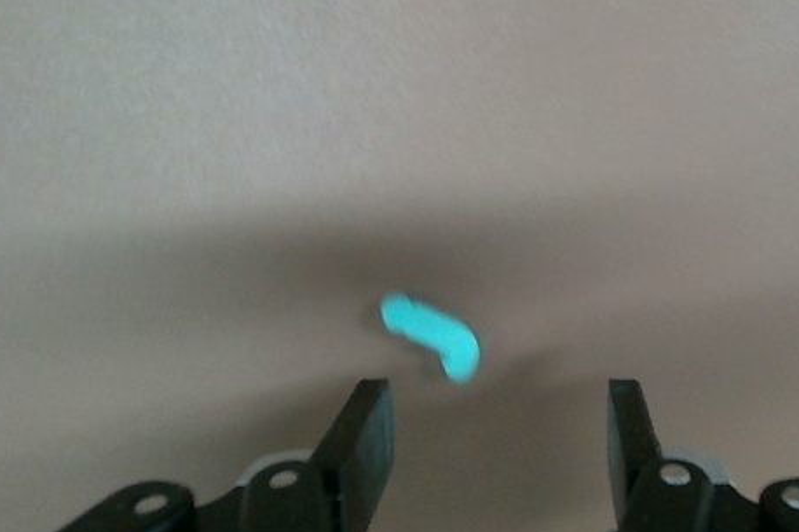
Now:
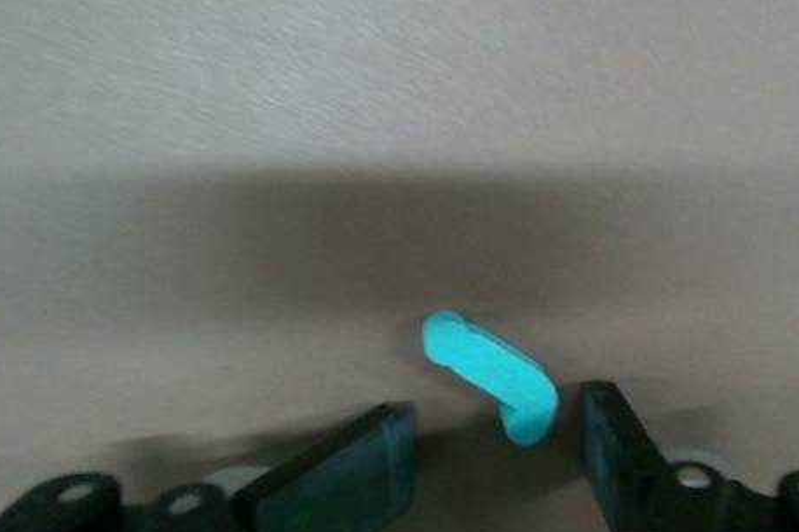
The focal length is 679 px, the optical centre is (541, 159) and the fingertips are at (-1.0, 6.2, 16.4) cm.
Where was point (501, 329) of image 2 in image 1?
[436, 301]
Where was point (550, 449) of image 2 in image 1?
[478, 383]
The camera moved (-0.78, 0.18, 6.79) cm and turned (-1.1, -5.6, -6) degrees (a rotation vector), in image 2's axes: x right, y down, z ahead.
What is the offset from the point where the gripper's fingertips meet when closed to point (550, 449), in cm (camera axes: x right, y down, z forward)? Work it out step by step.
Match in image 1: (478, 383)
Lens distortion: small
Corrected for the turn = (478, 383) rotated by (1.1, 5.6, 6) degrees = (523, 363)
Shift in y = 363 - 449 = -86 px
Pixels from centre = 363 - 159 = 204 px
Depth = (focal length * move down - pixels from centre * move ahead) / shift = (679 * 0.18 - 204 * 6.79) / (-86) = (122.22 - 1385.16) / (-86) = -1262.94 / (-86) = 14.7 cm
Right of the camera = (x - centre x) * depth / focal length = (550 - 541) * 14.7 / 679 = 0.2 cm
Down from the camera = (y - centre y) * depth / focal length = (449 - 159) * 14.7 / 679 = 6.3 cm
Offset = (right, down, depth) - fingertips = (0.2, 6.3, 14.7) - (-1.0, 6.2, 16.4) = (1.2, 0.1, -1.7) cm
Would the fingertips close on that exact spot? yes
